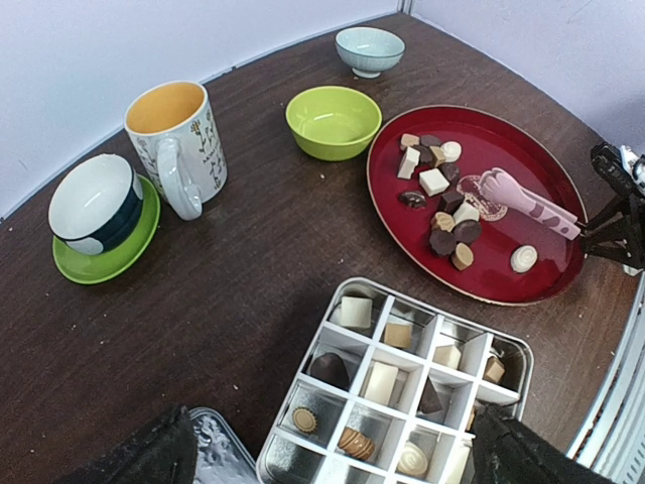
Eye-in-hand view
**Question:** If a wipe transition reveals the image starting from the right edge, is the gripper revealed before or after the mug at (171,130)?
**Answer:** Before

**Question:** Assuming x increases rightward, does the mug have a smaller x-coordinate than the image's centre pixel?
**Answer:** Yes

